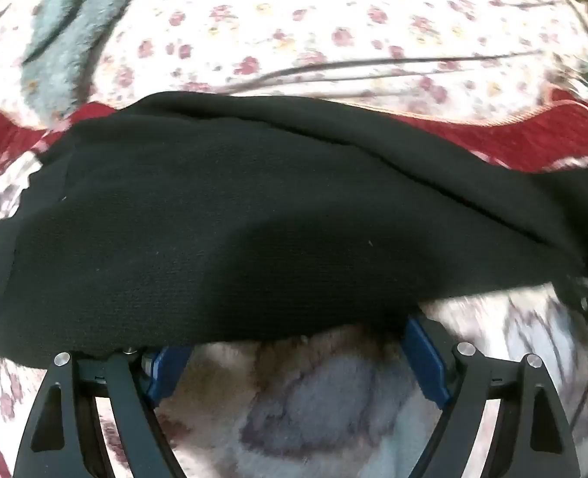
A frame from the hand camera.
Prompt: I need the actual distance from point x=346, y=50 to point x=369, y=358, not the on-screen one. Give it in mm. Roughly is fine.
Response: approximately 315 mm

Prompt: which one closer to camera, point x=323, y=414 or the black knit pants at x=223, y=213?
Response: point x=323, y=414

Prompt: Depth reading at point x=375, y=372? Give it in mm. Roughly is fine.
Response: approximately 91 mm

Prompt: Where in the image do you see a flowered sheet, and how far from the camera (in mm)?
Response: x=301, y=22, 243 mm

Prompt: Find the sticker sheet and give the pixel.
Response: I don't see the sticker sheet anywhere in the frame.

